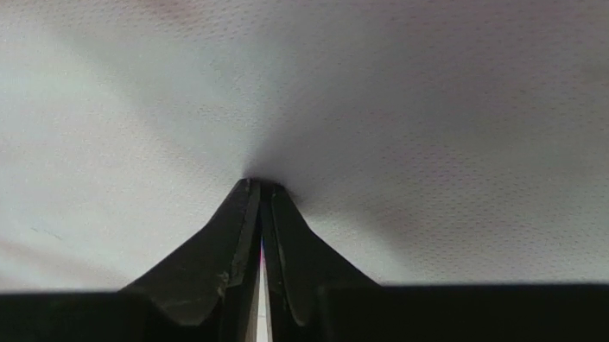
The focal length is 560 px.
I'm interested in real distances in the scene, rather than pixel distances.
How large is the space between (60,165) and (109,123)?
0.117 feet

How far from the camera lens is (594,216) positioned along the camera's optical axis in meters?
0.124

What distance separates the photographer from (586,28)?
0.093m

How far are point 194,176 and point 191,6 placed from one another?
0.059 metres

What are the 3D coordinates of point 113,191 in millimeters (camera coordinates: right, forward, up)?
(-60, 172, -6)

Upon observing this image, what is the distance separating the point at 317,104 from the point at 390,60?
0.020 m

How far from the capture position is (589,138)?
0.358 ft

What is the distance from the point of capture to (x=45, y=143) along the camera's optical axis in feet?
0.536

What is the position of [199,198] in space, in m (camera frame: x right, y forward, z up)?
(-0.031, 0.161, -0.008)

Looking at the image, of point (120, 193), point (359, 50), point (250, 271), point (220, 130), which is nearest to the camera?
point (250, 271)

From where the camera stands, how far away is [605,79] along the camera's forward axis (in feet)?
0.326

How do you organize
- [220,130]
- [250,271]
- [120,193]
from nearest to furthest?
[250,271] → [220,130] → [120,193]

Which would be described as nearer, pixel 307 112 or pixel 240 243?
pixel 240 243

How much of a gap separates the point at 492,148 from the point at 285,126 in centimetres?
4.4

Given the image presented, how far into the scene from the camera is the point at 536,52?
0.099 m

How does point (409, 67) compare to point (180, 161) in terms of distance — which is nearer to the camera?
point (409, 67)

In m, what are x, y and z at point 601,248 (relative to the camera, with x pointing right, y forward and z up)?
(0.065, 0.129, -0.017)

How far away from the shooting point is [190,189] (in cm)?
15.9

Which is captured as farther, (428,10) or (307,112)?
(307,112)

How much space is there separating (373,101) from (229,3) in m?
0.036

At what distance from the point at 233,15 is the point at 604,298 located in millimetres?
85

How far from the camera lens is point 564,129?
109 mm

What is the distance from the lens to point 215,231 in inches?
4.05
